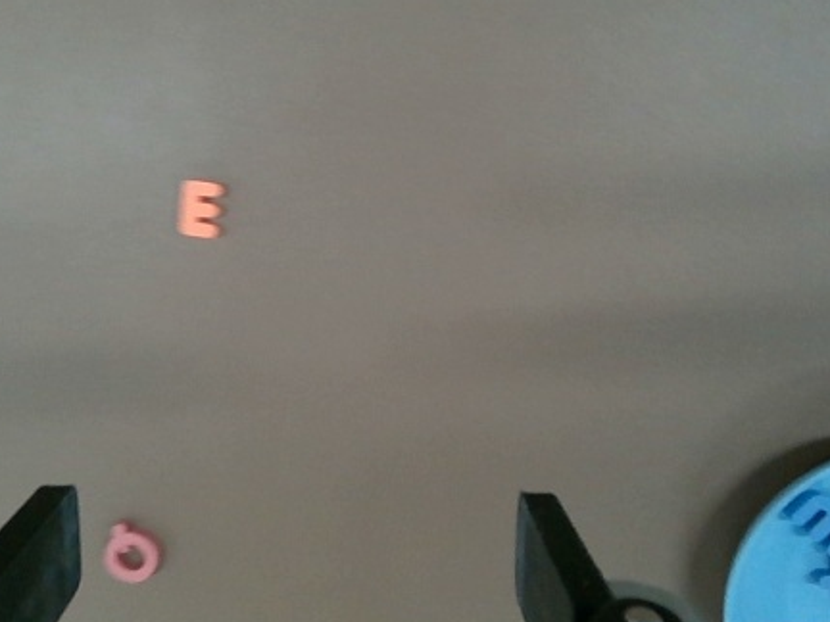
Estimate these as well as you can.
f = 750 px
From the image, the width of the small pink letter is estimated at 0.032 m.
